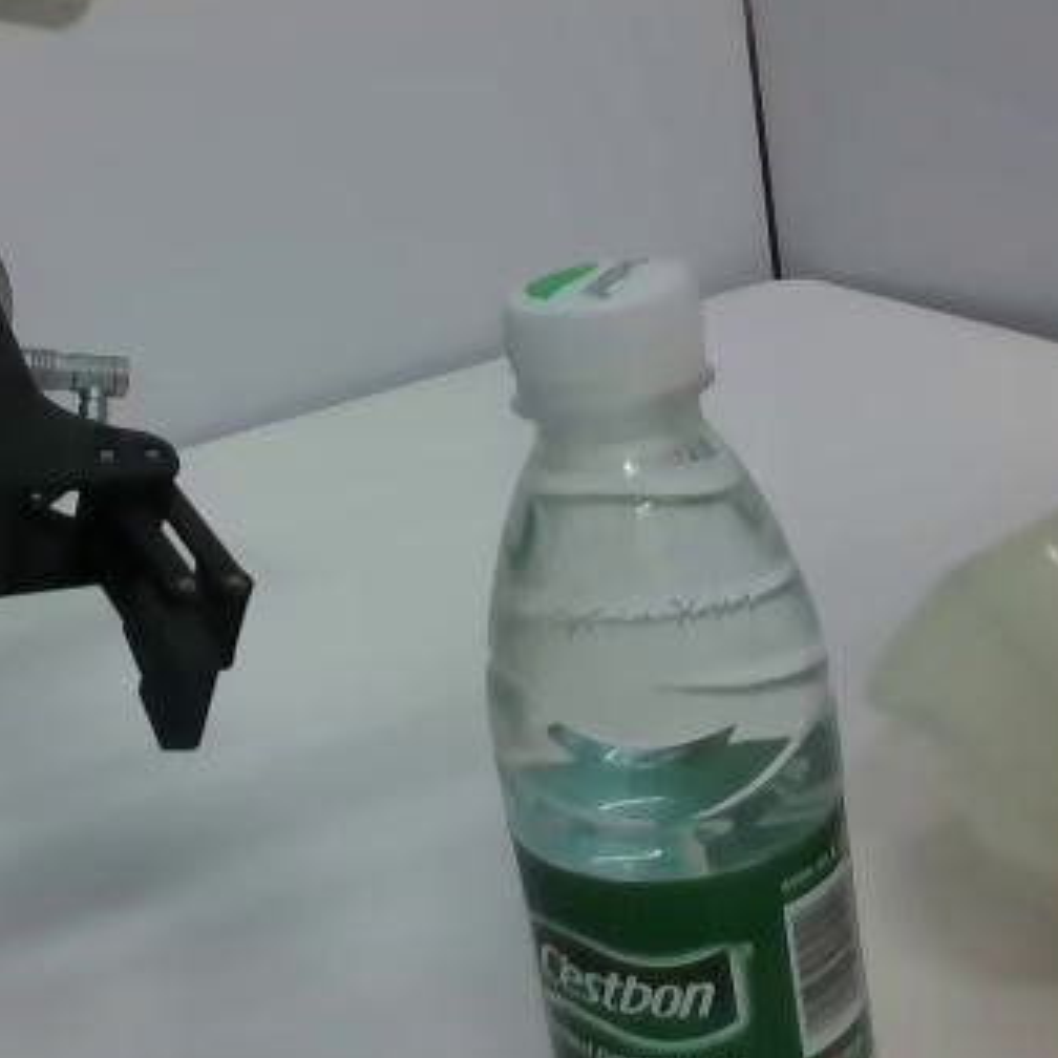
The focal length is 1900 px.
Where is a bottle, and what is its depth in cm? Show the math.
Position in the image: (691, 823)
Endpoints: (499, 784), (837, 727)
Size in the image = sqrt((837 - 499)^2 + (784 - 727)^2) = 343 px
Physical size ≈ 5.9 cm
Distance = focal length * physical size / size in the image = 1900 * 5.9 / 343 = 32.7 cm
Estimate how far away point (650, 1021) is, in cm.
33.3
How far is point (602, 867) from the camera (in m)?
0.325
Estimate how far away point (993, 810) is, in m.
0.416
